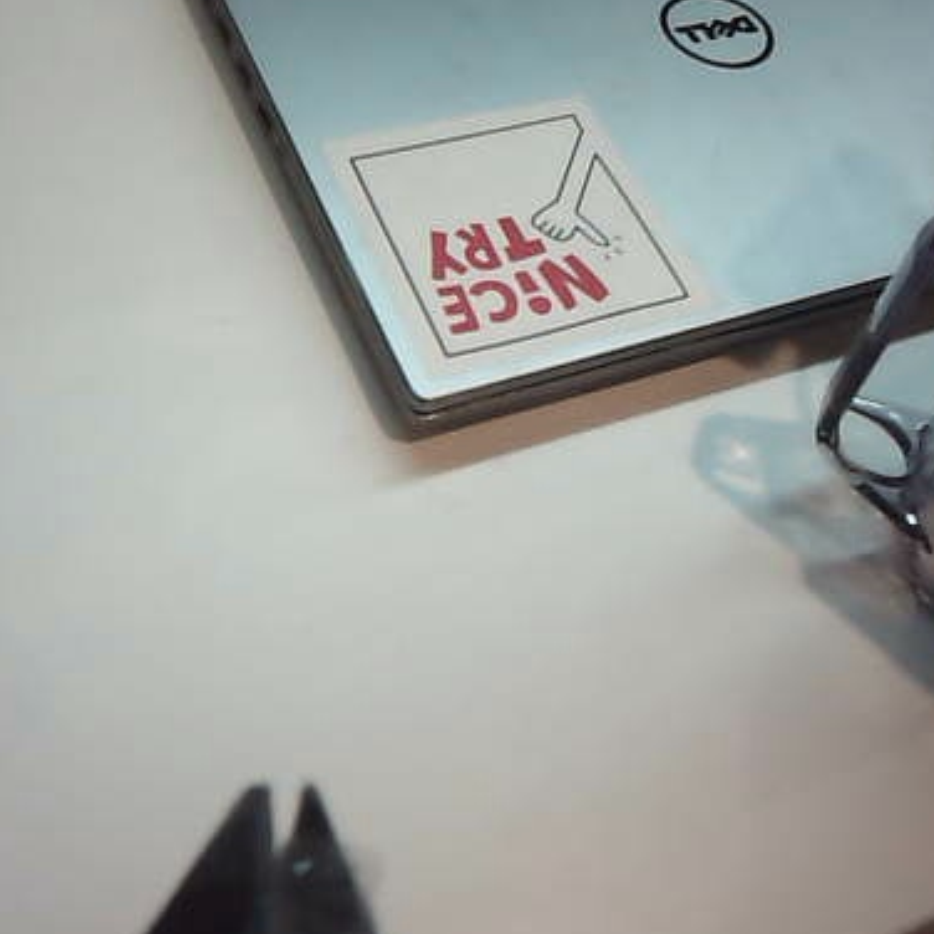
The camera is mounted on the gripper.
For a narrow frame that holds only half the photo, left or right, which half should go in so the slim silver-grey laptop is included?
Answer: Right.
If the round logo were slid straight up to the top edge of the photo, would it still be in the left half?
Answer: No.
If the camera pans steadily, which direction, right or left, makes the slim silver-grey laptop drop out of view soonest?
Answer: Left.
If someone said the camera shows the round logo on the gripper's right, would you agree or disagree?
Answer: Agree.
